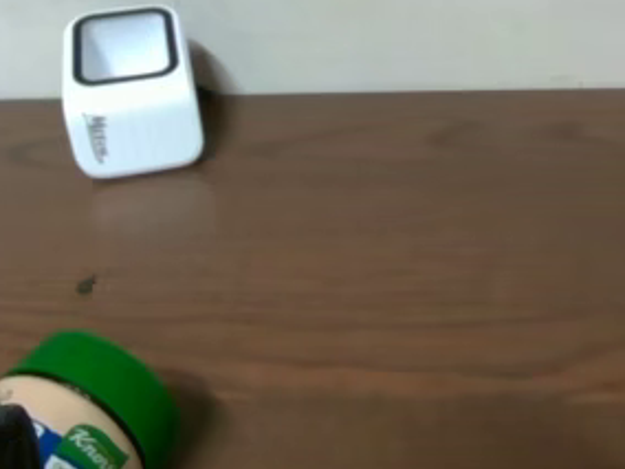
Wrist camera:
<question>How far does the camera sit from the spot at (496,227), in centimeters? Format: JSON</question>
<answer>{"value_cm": 42.2}</answer>
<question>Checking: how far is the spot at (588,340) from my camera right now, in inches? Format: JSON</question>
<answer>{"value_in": 13.2}</answer>
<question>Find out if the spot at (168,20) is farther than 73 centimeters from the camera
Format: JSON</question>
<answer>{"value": false}</answer>
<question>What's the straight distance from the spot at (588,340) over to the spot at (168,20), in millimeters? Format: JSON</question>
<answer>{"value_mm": 382}</answer>
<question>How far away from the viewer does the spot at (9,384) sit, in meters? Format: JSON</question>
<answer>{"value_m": 0.261}</answer>
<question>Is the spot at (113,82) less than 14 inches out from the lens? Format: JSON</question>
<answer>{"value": false}</answer>
